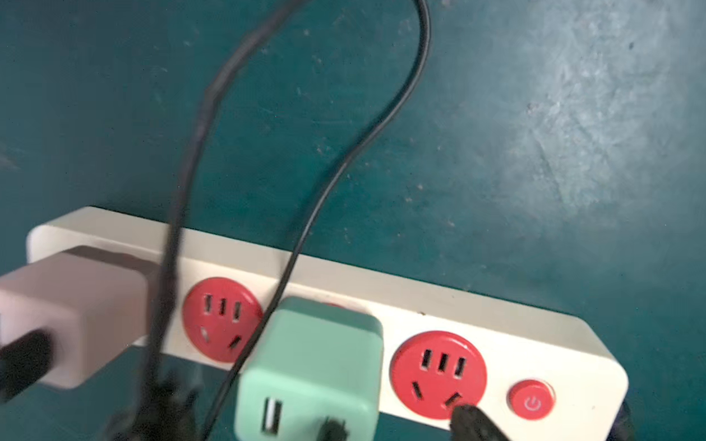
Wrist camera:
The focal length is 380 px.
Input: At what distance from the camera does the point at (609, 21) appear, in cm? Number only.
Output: 14.1
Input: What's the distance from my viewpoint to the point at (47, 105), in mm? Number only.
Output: 165
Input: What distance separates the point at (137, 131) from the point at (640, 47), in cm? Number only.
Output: 20.4
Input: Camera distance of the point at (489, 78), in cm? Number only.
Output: 14.8
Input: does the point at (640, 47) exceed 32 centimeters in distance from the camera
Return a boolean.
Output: False
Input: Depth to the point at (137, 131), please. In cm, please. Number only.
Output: 16.5
